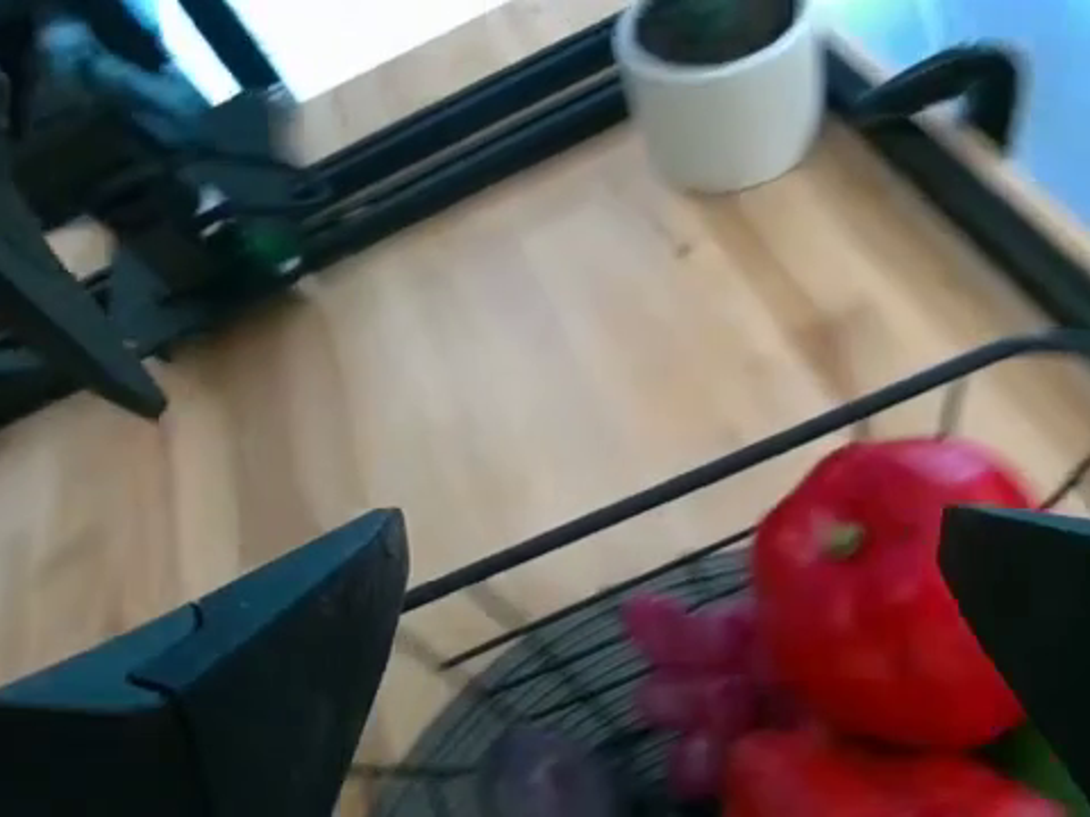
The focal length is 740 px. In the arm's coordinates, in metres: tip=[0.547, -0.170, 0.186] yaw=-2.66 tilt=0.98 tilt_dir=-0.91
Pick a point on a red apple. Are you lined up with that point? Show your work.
Red apple: pixel (882, 593)
Spot straight below the gripper: (744, 694)
Offset right in the image: about 0.033 m
Offset up in the image: about 0.007 m
Image right, in the arm's axes = (cos(yaw), sin(yaw)) = (cos(-2.66), sin(-2.66)) = (-0.886, -0.463)
Image up, in the arm's axes = (-sin(yaw), cos(yaw)) = (0.463, -0.886)
Move = offset right * image right + offset up * image up = 0.033 * (-0.886, -0.463) + 0.007 * (0.463, -0.886) = (-0.026, -0.021) m
Goal = tip + move = (0.547, -0.170) + (-0.026, -0.021) = (0.521, -0.191) m
Length of the move = sqrt((-0.026)^2 + (-0.021)^2) = 0.033 m
Lined up (within 0.02 m)? 0.033 >= 0.02, so no
